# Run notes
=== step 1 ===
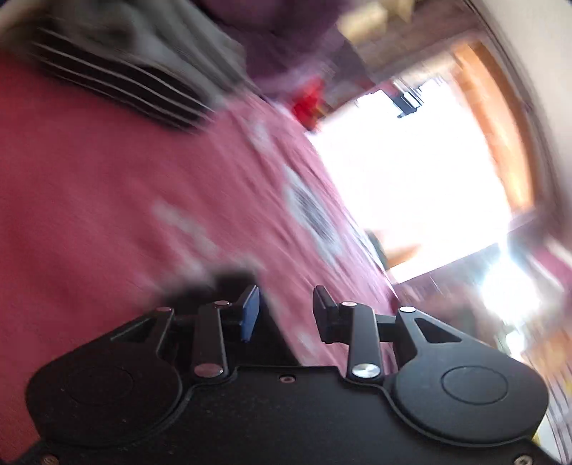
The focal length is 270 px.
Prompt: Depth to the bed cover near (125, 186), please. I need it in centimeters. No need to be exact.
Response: 16cm.

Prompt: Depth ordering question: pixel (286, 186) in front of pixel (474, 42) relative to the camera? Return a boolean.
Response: True

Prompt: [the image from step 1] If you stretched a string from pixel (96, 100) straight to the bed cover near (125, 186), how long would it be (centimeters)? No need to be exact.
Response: 9cm.

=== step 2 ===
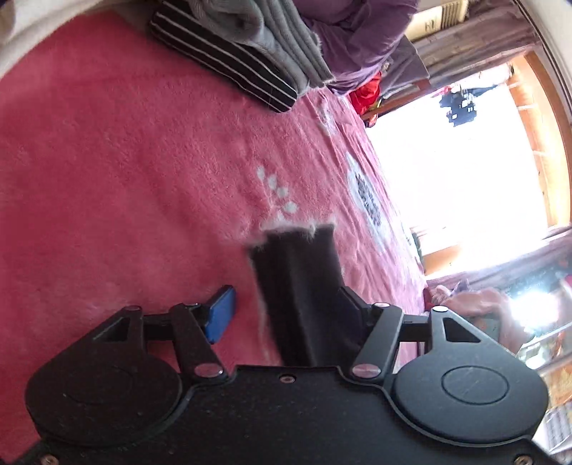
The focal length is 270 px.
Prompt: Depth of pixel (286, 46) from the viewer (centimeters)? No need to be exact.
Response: 21cm.

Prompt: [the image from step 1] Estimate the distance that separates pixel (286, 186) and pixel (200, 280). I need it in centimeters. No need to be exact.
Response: 30cm.

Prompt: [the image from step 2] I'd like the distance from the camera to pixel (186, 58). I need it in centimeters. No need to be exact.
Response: 19cm.

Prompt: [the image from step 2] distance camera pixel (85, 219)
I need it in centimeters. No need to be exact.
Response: 9cm.

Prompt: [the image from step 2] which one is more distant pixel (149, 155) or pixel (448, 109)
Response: Pixel (448, 109).

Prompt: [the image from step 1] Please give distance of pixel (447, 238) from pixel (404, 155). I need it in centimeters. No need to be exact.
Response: 129cm.

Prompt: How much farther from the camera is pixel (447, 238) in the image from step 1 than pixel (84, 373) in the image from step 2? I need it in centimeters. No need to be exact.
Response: 317cm.

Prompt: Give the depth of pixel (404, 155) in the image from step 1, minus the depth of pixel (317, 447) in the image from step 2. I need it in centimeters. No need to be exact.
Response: 320cm.

